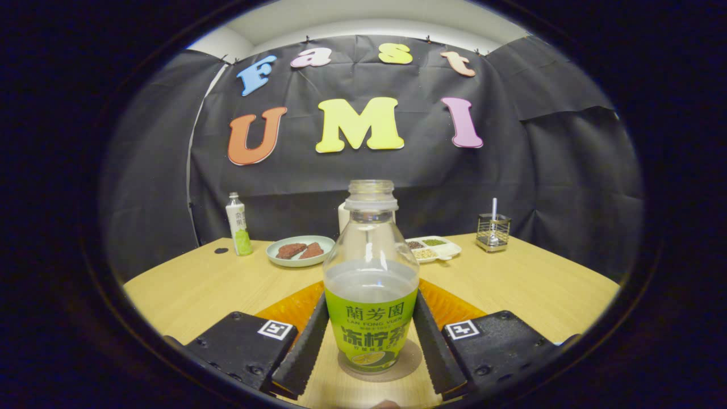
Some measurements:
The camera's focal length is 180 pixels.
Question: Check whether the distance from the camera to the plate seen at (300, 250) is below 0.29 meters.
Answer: no

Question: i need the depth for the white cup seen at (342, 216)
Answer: Its depth is about 0.386 meters.

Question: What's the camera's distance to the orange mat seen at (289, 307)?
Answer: Close to 0.096 meters.

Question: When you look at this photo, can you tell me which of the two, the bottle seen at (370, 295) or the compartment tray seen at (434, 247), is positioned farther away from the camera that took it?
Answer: Probably the compartment tray.

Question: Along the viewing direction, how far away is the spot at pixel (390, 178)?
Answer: The depth is 0.650 meters.

